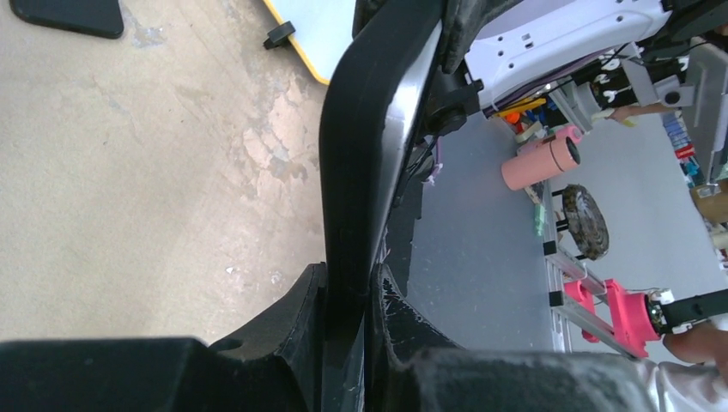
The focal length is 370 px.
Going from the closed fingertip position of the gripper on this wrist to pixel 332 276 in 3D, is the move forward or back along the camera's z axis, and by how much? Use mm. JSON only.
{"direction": "back", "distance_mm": 50}

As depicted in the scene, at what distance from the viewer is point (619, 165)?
2.441m

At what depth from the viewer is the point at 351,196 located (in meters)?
0.078

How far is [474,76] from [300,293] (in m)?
0.385

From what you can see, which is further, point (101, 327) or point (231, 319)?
point (231, 319)

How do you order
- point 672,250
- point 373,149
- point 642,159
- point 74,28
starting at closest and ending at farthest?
point 373,149, point 74,28, point 672,250, point 642,159

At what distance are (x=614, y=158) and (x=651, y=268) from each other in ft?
2.491

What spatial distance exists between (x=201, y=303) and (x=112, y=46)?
23.2 centimetres

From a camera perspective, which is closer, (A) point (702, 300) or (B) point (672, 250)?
(A) point (702, 300)

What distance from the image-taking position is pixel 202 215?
320mm

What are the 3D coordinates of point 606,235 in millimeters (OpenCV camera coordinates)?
(1086, 119, 1676)

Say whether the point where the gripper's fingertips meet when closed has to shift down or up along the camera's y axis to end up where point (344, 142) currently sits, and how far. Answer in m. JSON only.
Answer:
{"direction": "up", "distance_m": 0.038}

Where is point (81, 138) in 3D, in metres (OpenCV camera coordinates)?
(-0.217, -0.054, 0.276)

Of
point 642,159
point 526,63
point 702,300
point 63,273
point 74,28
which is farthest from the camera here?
point 642,159

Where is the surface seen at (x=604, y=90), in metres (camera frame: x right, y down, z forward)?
(0.808, -0.408, 1.254)

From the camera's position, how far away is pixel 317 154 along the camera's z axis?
1.435 feet

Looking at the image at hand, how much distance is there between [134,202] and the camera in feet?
0.939

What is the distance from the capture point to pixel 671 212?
219.8cm

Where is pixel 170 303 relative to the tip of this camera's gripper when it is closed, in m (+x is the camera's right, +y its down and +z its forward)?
(-0.146, 0.047, 0.134)

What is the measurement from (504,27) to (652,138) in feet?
8.563

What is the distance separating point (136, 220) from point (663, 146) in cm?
293.1

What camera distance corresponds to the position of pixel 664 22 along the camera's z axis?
365 mm

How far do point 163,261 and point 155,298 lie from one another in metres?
0.029

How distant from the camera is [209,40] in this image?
38.4cm

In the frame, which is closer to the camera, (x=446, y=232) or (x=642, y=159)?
(x=446, y=232)

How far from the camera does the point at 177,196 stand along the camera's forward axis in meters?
0.311

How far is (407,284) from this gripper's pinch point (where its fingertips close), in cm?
32.7
